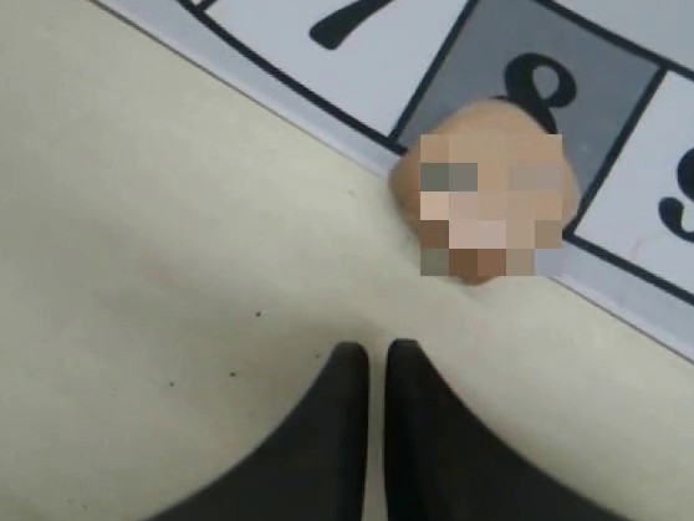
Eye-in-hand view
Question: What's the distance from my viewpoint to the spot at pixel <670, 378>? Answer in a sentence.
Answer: The scene depth at the spot at pixel <670, 378> is 5.5 inches.

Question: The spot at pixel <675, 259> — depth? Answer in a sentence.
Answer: The spot at pixel <675, 259> appears at a camera distance of 5.5 inches.

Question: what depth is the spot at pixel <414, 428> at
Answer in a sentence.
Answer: The distance from the camera to the spot at pixel <414, 428> is 3.3 inches.

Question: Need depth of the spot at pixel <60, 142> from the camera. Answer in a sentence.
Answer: From where the picture was taken, the spot at pixel <60, 142> is about 5.8 inches away.

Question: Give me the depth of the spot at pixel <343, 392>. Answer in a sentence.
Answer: The spot at pixel <343, 392> has a depth from the camera of 3.7 inches.

